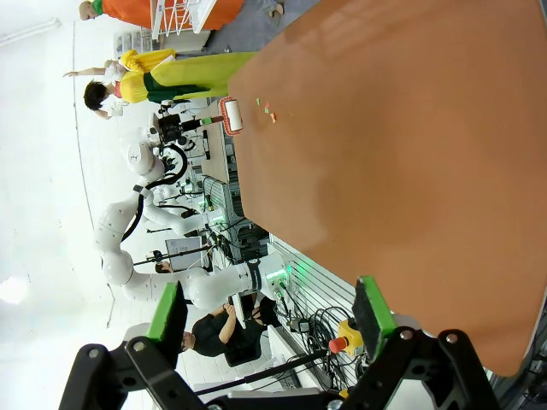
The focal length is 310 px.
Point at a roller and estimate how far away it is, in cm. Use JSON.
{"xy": [232, 121], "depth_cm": 103.3}
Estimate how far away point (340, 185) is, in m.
0.63
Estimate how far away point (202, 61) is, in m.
2.30
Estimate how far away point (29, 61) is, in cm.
323.9
